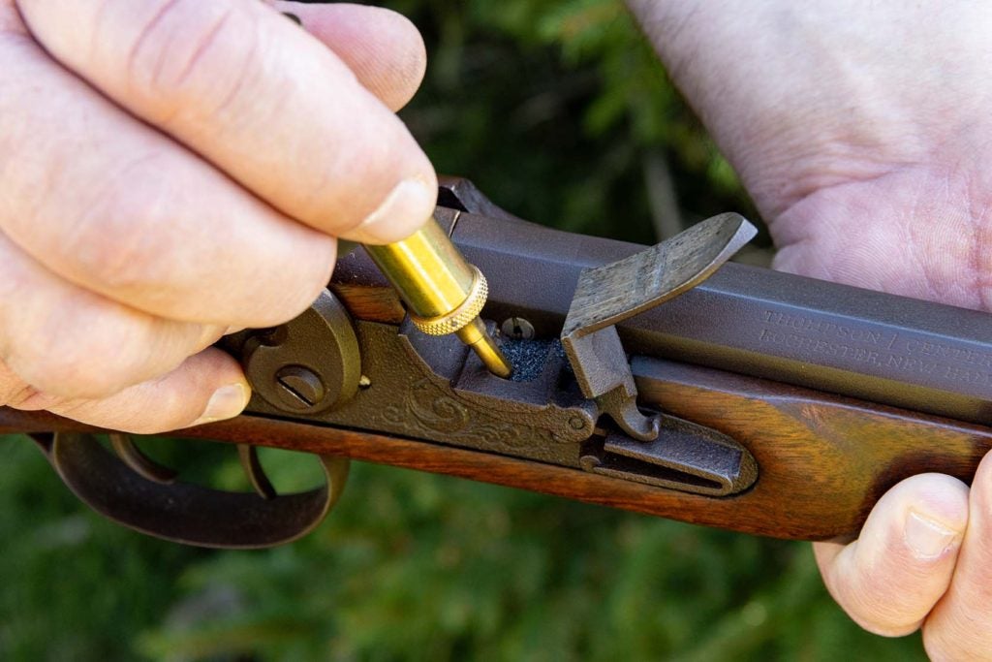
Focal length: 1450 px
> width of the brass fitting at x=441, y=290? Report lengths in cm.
That'd be about 1.5 cm.
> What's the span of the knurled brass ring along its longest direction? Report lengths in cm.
around 1.5 cm
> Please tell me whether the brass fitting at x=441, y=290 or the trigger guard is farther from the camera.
The trigger guard, it's more distant.
